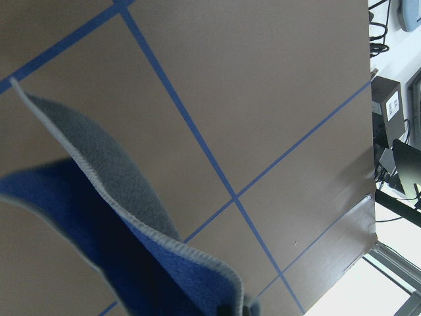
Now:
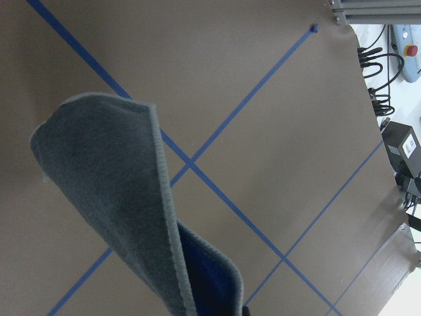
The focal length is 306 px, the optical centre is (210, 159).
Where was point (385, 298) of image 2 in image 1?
[335, 277]
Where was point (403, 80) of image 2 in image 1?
[400, 29]
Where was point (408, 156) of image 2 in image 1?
[389, 118]
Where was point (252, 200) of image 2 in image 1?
[205, 103]
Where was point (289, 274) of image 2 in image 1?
[238, 221]
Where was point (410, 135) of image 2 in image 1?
[396, 93]
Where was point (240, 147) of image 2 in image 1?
[198, 13]
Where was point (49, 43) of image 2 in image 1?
out of view
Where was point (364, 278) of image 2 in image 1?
[319, 249]
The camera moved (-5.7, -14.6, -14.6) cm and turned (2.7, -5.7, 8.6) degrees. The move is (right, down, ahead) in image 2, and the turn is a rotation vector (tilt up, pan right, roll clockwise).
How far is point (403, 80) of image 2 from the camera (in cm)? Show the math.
Same point in image 1: (400, 29)
Lens distortion: small
With the camera's turn undone = (400, 29) rotated by (-2.7, 5.7, -8.6) degrees = (418, 7)
Parallax in y = 7 - 80 = -73 px
Pixels from centre = 7 - 159 = -152 px
Depth = (focal length * move down - pixels from centre * move ahead) / parallax = (306 * (-14.6) - (-152) * (-14.6)) / (-73) = (-4467.6 - 2219.2) / (-73) = -6686.8 / (-73) = 91.6 cm
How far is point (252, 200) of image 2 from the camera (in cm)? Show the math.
Same point in image 1: (205, 103)
Lens distortion: small
With the camera's turn undone = (205, 103) rotated by (-2.7, 5.7, -8.6) degrees = (228, 117)
Parallax in y = 117 - 200 = -83 px
Pixels from centre = 117 - 159 = -42 px
Depth = (focal length * move down - pixels from centre * move ahead) / parallax = (306 * (-14.6) - (-42) * (-14.6)) / (-83) = (-4467.6 - 613.2) / (-83) = -5080.8 / (-83) = 61.2 cm
